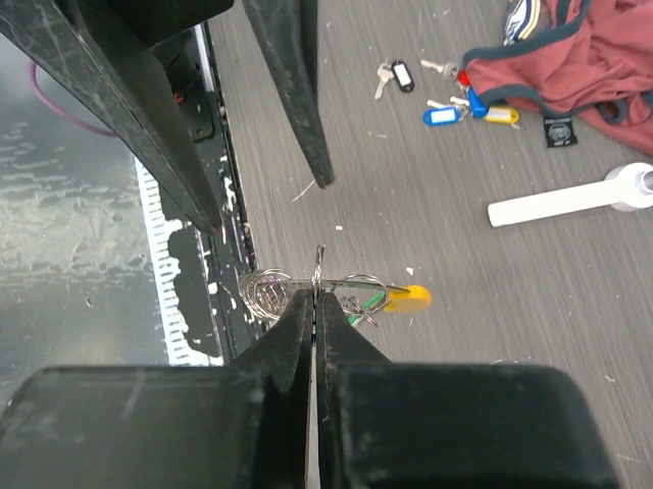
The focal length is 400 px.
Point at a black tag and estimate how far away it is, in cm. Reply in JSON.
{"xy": [558, 129], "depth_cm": 52.3}
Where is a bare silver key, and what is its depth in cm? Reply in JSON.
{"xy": [384, 71], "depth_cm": 55.0}
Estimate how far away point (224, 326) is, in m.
0.517
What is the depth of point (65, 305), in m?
0.531
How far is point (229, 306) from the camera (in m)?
0.521
